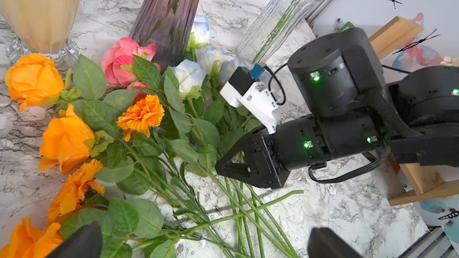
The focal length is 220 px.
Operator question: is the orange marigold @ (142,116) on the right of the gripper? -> No.
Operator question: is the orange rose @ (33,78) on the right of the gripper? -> No.
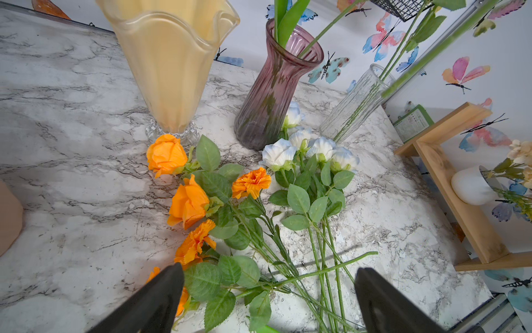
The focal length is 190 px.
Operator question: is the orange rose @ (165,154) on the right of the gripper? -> No.
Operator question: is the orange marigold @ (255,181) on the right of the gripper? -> No.
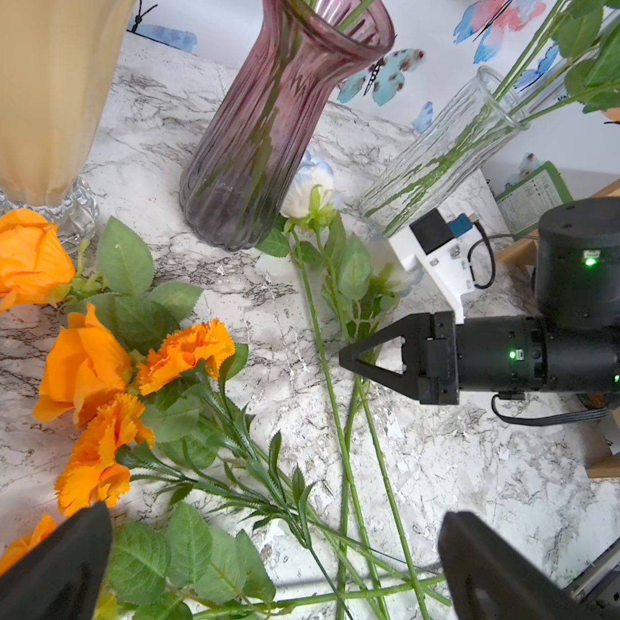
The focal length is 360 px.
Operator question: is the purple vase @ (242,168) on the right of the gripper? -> No.
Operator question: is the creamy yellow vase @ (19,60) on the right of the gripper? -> No.
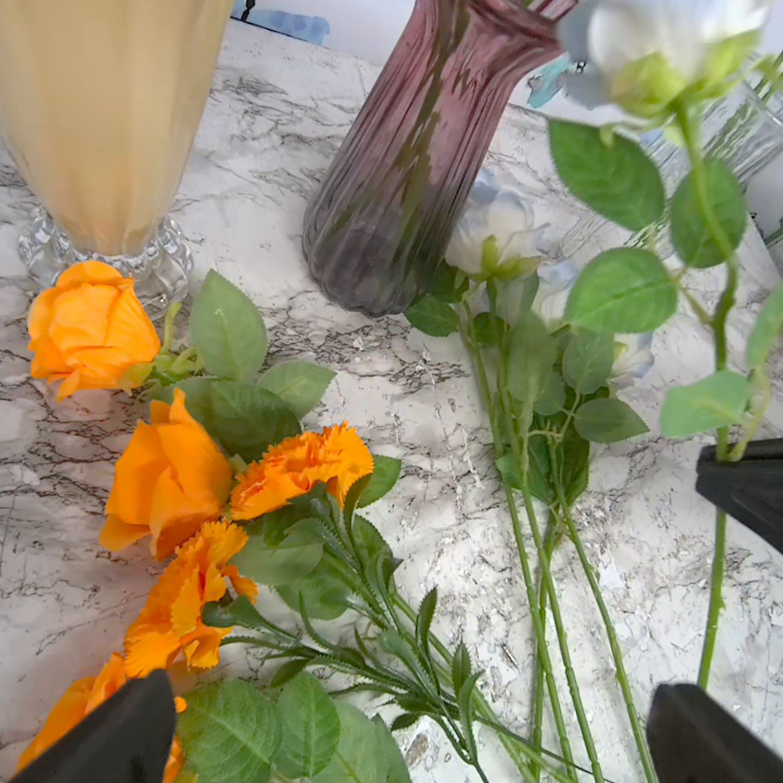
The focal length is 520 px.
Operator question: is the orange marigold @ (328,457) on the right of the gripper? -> No.
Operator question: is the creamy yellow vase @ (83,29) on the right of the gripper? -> No.
